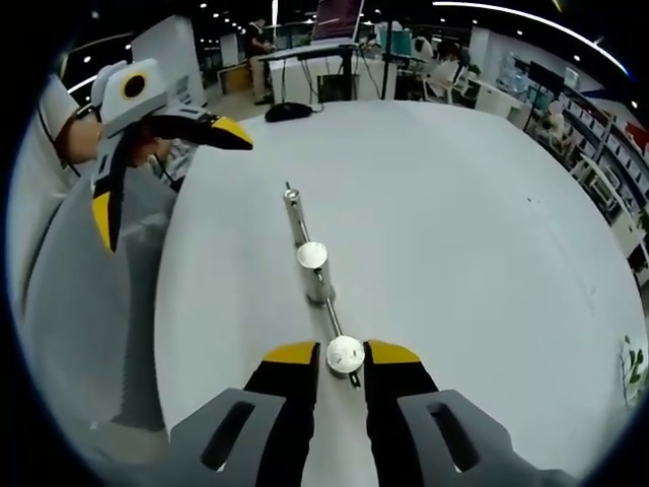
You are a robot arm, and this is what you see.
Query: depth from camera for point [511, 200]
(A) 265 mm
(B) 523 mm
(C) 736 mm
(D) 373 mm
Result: A
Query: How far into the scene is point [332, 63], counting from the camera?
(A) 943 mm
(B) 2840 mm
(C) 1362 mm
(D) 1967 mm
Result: C
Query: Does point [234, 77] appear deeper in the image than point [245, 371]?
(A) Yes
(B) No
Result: A
